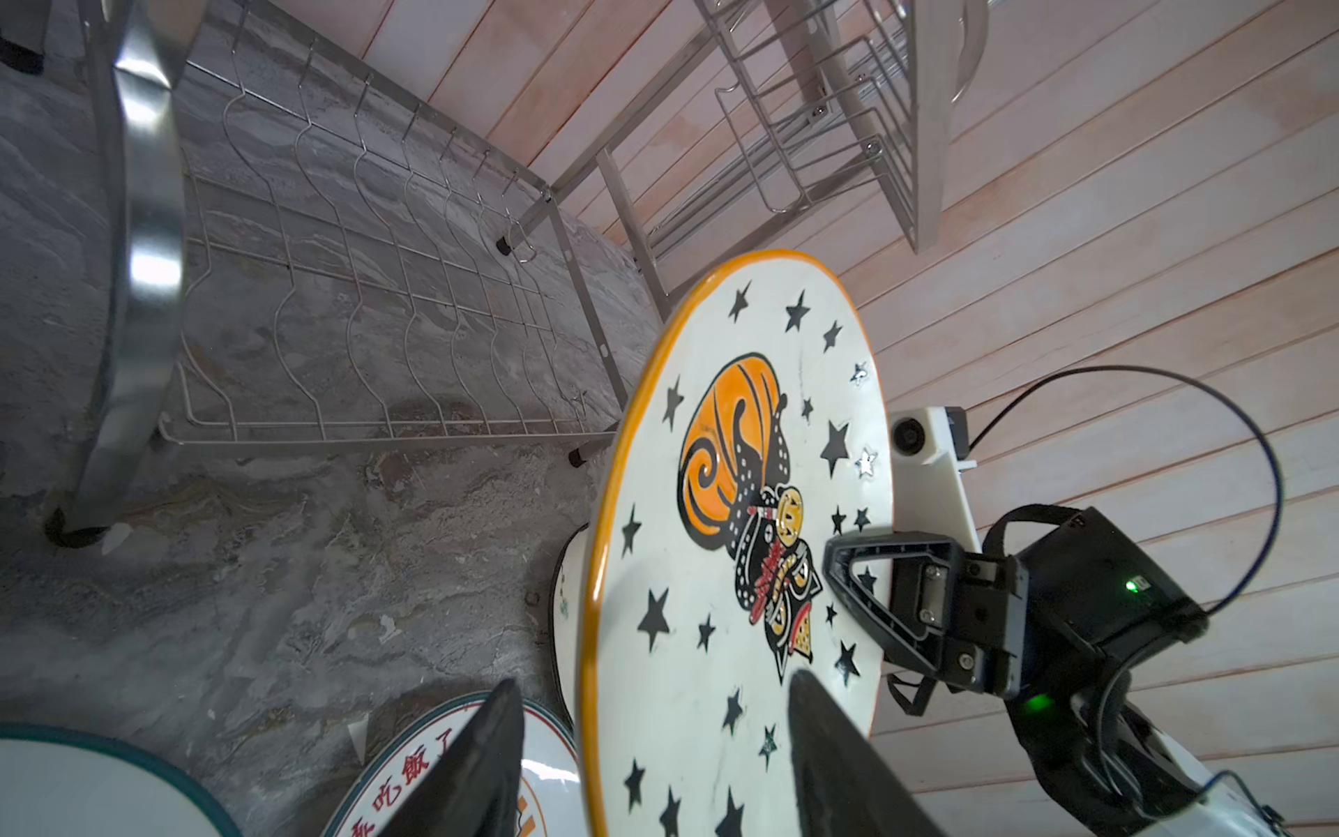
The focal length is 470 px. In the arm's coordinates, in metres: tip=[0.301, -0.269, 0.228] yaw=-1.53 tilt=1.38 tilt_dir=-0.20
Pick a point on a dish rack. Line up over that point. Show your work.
Dish rack: pixel (144, 253)
Spot straight below the gripper: (600, 711)
Gap right in the image ≈ -0.120 m
Gap up in the image ≈ 0.078 m
Image right, in the arm's axes = (cos(yaw), sin(yaw)) = (cos(-1.53), sin(-1.53)) = (0.041, -0.999)
Image up, in the arm's axes = (-sin(yaw), cos(yaw)) = (0.999, 0.041)
Move = gap right × image right + gap up × image up = -0.120 × (0.041, -0.999) + 0.078 × (0.999, 0.041) = (0.073, 0.123) m
New position = tip + move = (0.301, -0.269) + (0.073, 0.123) = (0.374, -0.146) m
Distance to move = √(0.073² + 0.123²) = 0.143 m
Lined up before moving (within 0.02 m)? 0.143 ≥ 0.02, so no
